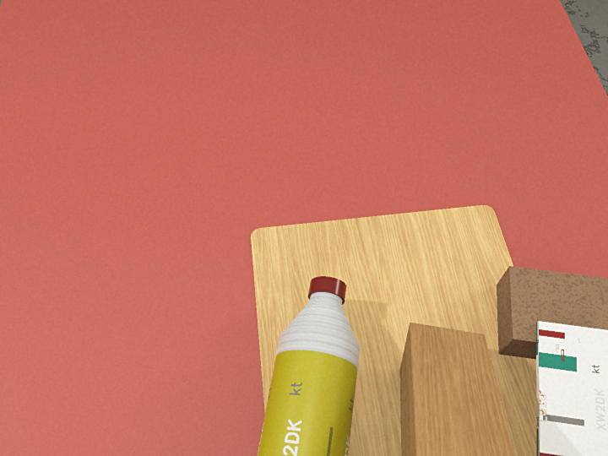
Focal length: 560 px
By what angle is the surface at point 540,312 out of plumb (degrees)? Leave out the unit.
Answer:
90
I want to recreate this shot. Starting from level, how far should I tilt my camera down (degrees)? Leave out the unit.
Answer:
59
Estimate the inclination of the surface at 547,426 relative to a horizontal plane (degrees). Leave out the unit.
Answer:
10
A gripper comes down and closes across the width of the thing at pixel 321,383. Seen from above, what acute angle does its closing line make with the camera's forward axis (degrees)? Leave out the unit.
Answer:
81
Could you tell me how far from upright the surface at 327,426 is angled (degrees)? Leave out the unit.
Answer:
63
